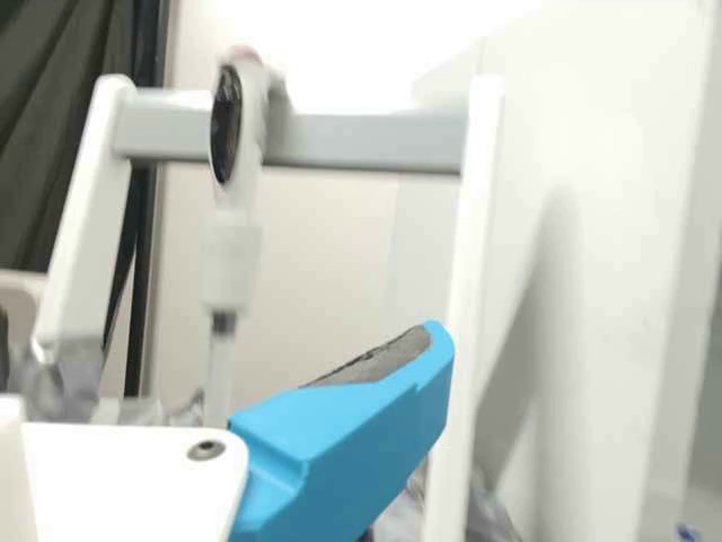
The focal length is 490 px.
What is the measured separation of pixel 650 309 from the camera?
264 millimetres

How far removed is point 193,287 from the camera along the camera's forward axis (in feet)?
4.127

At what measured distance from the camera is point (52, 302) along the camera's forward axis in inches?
12.73

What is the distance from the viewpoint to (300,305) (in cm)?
117.7

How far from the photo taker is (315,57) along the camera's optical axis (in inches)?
44.65

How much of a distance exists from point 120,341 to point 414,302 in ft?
3.400

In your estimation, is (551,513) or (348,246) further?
(348,246)

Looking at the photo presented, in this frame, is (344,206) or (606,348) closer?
(606,348)

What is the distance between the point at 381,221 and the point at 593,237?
84.4 centimetres

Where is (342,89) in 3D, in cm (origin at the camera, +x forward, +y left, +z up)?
(112.0, 5.3, 41.2)

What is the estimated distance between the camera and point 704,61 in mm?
247

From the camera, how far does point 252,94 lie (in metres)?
0.312

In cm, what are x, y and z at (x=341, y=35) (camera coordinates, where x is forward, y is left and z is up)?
(111.7, 5.5, 53.1)

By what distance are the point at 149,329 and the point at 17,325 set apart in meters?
1.028

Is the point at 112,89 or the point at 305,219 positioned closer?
the point at 112,89

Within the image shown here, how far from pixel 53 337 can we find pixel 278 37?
3.349 ft

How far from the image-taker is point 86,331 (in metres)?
0.339

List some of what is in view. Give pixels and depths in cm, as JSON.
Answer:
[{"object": "pipette", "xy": [232, 253], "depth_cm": 30.1}]
